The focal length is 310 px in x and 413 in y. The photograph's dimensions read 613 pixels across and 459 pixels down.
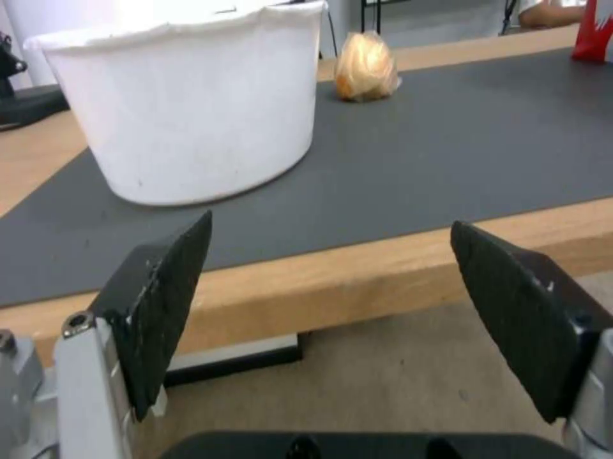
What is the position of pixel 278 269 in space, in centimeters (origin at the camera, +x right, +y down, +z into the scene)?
(-1.6, 1.7, 17.0)

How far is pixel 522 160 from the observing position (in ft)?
0.768

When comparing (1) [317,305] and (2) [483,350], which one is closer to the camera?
(1) [317,305]

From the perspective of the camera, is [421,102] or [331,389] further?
[331,389]

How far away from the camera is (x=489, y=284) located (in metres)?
0.099

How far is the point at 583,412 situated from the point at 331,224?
138 millimetres

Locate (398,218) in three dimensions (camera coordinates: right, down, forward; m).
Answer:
(0.057, -0.005, 0.193)

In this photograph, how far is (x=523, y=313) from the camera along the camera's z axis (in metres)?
0.085

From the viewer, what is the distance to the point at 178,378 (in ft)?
3.459

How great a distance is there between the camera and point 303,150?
268mm

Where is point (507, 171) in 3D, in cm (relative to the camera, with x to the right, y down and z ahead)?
(14.6, -3.1, 22.4)

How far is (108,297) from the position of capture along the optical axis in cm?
8.0

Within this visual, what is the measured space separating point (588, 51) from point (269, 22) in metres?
0.524

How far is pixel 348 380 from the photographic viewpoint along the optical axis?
3.290 feet

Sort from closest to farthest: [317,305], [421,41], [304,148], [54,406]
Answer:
1. [54,406]
2. [317,305]
3. [304,148]
4. [421,41]

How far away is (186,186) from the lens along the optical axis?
8.39 inches

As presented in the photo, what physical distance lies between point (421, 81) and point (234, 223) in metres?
0.359

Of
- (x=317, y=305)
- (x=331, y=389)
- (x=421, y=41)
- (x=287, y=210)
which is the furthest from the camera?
(x=421, y=41)

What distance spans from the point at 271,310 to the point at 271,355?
95.6 cm

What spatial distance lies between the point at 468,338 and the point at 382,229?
1.072 m

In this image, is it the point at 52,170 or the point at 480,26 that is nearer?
the point at 52,170

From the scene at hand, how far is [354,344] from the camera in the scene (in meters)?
1.102

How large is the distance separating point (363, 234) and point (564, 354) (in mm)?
116
